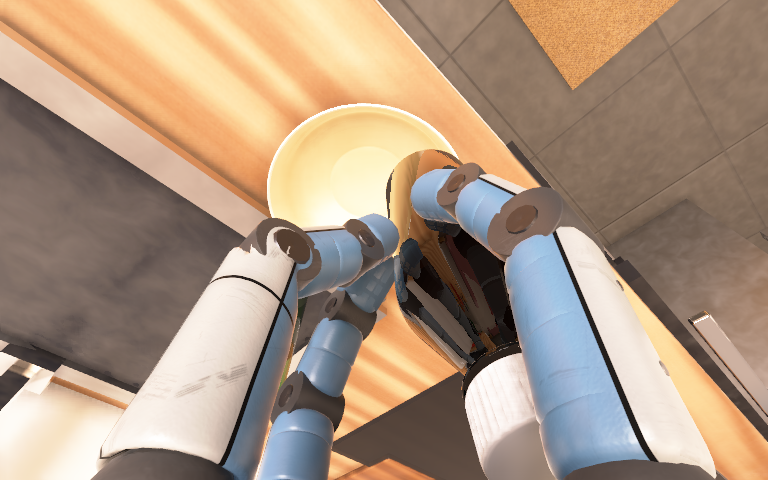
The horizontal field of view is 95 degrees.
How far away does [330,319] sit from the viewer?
12.6cm

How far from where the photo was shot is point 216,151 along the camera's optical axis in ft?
1.198

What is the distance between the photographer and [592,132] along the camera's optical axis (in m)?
1.246

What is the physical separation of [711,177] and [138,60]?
1786 millimetres

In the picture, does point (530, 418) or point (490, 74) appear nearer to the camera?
point (530, 418)

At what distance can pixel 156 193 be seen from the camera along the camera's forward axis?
37.6 centimetres

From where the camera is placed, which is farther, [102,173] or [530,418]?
[102,173]

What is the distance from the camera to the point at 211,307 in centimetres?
6.0

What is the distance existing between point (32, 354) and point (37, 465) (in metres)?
0.177

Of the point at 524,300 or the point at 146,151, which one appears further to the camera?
the point at 146,151

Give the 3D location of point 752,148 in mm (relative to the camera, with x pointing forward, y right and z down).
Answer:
(1271, 1330, -330)

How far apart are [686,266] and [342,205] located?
4.620 ft

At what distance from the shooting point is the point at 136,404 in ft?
0.153

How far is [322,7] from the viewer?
0.960ft

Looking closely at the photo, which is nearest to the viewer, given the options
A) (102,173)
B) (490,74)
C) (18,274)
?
(102,173)

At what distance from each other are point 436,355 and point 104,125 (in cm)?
49.8

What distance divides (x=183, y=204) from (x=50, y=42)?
17.1cm

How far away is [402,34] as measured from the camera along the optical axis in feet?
0.994

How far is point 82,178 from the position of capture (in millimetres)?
367

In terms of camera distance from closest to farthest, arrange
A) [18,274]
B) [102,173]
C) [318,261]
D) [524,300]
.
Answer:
[524,300], [318,261], [102,173], [18,274]

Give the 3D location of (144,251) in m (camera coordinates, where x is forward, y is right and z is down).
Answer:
(0.421, -0.286, 0.014)

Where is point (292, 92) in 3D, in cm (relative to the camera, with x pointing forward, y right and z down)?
(33.1, -8.6, -13.9)

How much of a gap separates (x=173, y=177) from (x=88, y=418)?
542 millimetres
